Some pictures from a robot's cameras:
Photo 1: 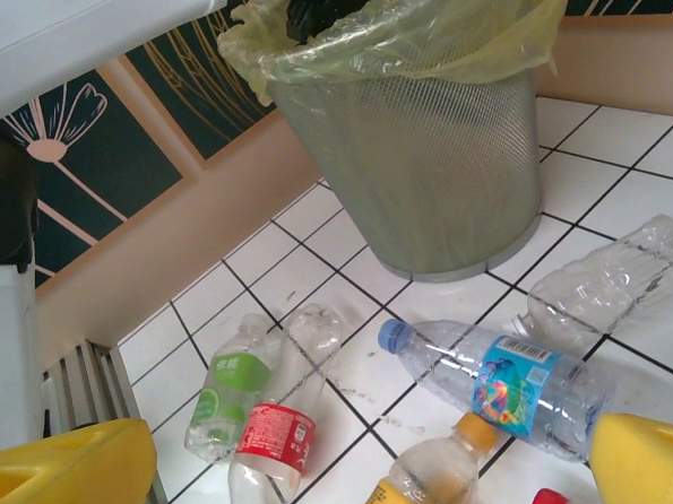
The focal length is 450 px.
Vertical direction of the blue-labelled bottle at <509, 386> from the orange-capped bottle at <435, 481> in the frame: up
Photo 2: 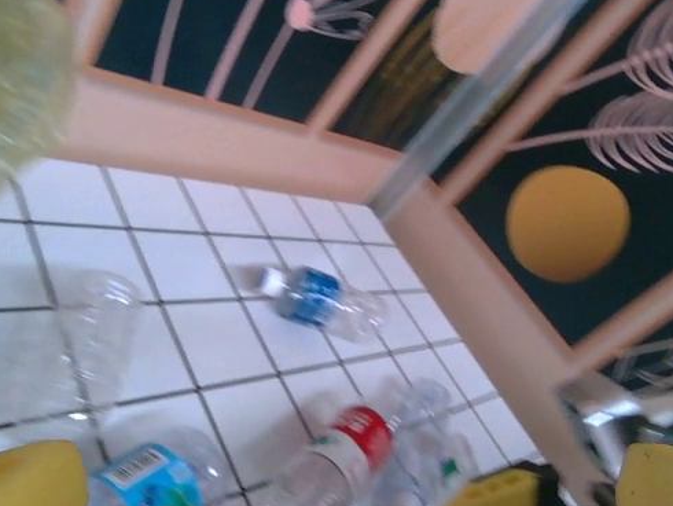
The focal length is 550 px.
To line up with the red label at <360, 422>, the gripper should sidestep right.
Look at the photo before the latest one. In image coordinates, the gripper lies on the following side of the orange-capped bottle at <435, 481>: left.
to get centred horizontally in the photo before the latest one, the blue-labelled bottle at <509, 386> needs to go left.
